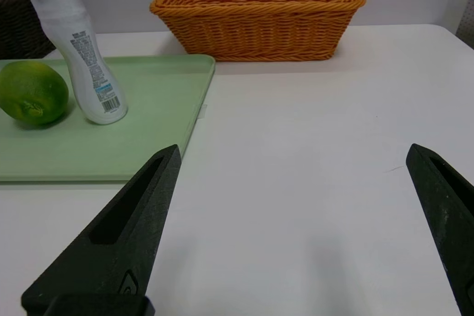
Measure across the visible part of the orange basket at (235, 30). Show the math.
Real size ≈ 24.2 cm
Edge pixels: (171, 30), (344, 30)
Size in pixels = 344 - 171 = 173 px
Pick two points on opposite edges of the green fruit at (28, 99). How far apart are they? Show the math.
Real size ≈ 6.7 cm
Edge pixels: (21, 121), (41, 63)
Size in pixels = sqrt((41 - 21)^2 + (121 - 63)^2) = 61 px
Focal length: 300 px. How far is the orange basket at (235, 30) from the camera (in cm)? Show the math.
Depth = focal length * real size / size in pixels = 300 * 24.2 / 173 = 42.0 cm
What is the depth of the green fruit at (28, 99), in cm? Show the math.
Depth = focal length * real size / size in pixels = 300 * 6.7 / 61 = 33.0 cm
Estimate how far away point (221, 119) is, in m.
0.34
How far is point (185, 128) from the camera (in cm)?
32.6
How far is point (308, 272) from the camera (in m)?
0.20
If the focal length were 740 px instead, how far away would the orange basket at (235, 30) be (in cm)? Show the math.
Depth = focal length * real size / size in pixels = 740 * 24.2 / 173 = 103.5 cm
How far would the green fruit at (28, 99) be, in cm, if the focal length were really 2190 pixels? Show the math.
Depth = focal length * real size / size in pixels = 2190 * 6.7 / 61 = 240.5 cm
